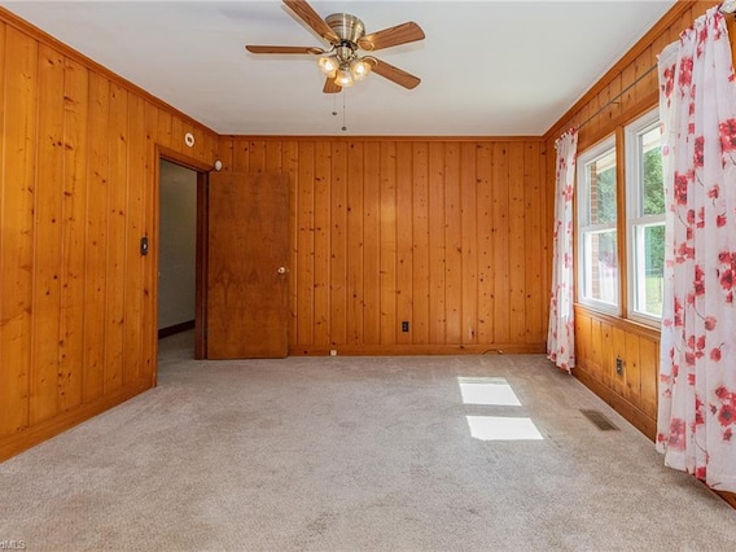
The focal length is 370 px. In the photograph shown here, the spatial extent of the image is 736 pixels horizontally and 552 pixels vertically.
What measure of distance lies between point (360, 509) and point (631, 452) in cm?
156

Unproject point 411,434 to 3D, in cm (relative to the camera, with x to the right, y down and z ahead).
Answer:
(28, 99, 229)

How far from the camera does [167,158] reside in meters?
3.55

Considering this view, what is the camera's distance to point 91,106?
2.70 m

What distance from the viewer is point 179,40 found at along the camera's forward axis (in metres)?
2.40

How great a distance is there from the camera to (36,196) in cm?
232

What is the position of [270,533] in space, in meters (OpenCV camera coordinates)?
(-0.39, 1.03, 1.50)

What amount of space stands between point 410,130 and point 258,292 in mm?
2419

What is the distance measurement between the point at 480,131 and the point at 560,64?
1433 mm

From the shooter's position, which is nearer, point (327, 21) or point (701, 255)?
point (701, 255)

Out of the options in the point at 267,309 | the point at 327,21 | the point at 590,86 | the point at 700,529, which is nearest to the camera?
the point at 700,529

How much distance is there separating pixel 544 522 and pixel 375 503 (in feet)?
2.35

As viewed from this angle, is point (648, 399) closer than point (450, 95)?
Yes

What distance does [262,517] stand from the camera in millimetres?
1589

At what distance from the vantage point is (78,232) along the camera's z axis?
2607 mm

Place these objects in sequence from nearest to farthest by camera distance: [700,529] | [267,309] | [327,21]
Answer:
1. [700,529]
2. [327,21]
3. [267,309]

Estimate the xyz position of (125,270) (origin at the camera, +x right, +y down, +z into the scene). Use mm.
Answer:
(-1918, -47, 3027)

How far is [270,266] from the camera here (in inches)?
163

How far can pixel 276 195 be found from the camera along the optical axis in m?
4.12

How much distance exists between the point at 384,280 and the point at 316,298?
0.80 meters

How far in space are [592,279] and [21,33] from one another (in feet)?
14.5

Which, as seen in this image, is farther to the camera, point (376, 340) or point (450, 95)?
point (376, 340)

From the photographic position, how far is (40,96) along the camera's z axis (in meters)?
2.35
